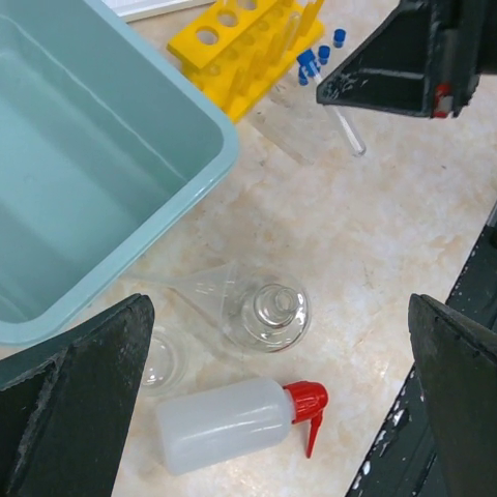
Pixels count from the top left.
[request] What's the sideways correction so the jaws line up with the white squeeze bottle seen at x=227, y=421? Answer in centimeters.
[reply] Roughly 4.1cm left.
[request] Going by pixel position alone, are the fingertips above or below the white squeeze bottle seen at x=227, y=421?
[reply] The fingertips appear above the white squeeze bottle seen at x=227, y=421 in the photo.
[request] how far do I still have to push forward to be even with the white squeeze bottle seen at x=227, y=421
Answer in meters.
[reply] Roughly 0.044m.
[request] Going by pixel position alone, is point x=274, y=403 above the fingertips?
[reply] No.
